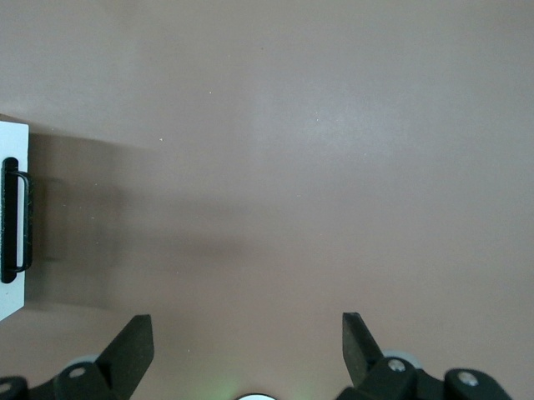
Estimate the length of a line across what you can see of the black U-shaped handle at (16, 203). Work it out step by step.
Physical size ≈ 19.4 cm
Opposite edges: (15, 278), (17, 161)
Size in pixels = sqrt((17 - 15)^2 + (278 - 161)^2) = 117 px
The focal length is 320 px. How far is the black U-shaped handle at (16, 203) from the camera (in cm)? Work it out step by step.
Distance = focal length * physical size / size in pixels = 320 * 19.4 / 117 = 53.1 cm
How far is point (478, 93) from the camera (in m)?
0.602
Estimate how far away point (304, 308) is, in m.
0.674
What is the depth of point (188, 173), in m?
0.640
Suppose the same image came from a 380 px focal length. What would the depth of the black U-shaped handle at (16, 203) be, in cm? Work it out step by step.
Distance = focal length * physical size / size in pixels = 380 * 19.4 / 117 = 63.0 cm
